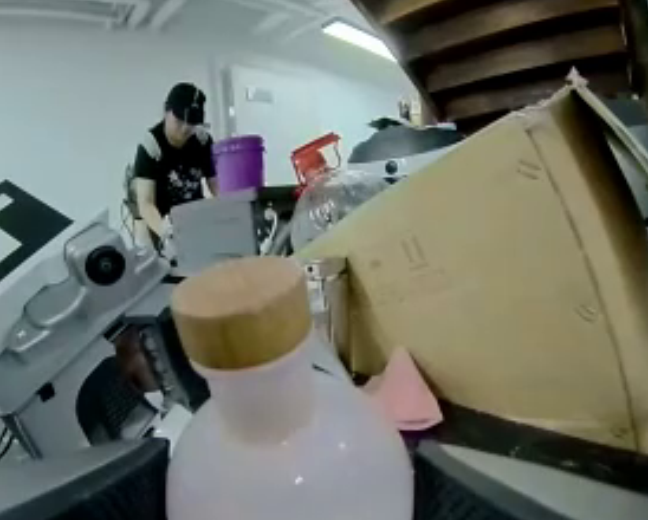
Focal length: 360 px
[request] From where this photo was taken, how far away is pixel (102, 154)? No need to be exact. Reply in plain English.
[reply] Relative to the camera, pixel (102, 154) sits at a depth of 2078 millimeters.
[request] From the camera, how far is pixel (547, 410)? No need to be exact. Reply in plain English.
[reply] Relative to the camera, pixel (547, 410) sits at a depth of 311 millimeters.
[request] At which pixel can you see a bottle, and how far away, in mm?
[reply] (289, 499), 65 millimeters
